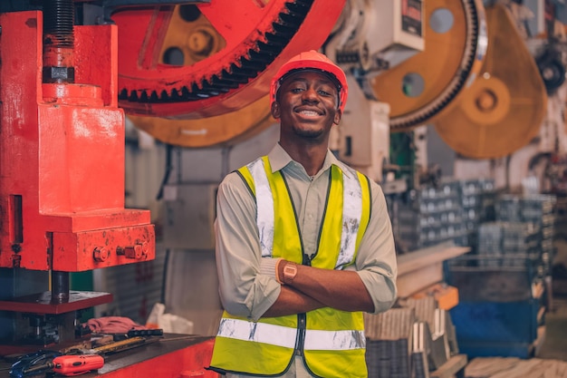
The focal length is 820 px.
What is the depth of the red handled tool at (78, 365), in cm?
227.5
